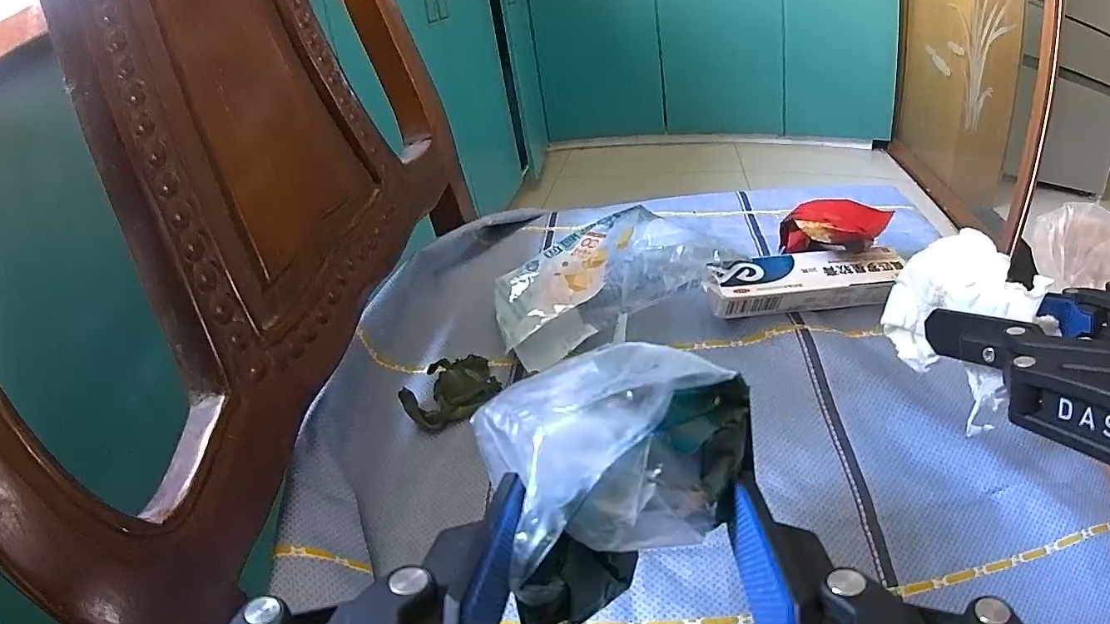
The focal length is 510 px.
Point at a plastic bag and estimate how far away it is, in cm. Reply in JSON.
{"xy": [629, 260], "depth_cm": 28.7}
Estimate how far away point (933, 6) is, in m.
1.084
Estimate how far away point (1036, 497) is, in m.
0.177
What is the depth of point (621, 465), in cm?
10.0
